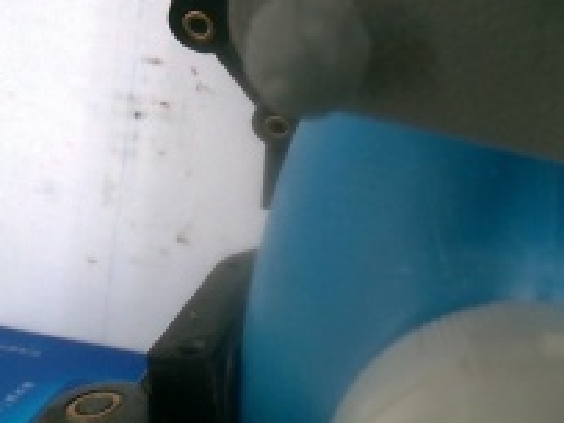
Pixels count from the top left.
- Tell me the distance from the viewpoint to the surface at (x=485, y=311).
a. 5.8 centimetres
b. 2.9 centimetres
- a
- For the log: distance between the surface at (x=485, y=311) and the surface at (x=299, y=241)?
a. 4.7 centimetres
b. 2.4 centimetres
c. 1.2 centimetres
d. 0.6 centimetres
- b
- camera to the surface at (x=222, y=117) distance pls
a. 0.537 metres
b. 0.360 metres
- b
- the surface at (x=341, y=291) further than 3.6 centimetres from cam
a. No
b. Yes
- b
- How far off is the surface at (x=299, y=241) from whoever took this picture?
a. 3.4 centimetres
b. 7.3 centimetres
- b
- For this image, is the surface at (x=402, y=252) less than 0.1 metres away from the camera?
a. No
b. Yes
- b
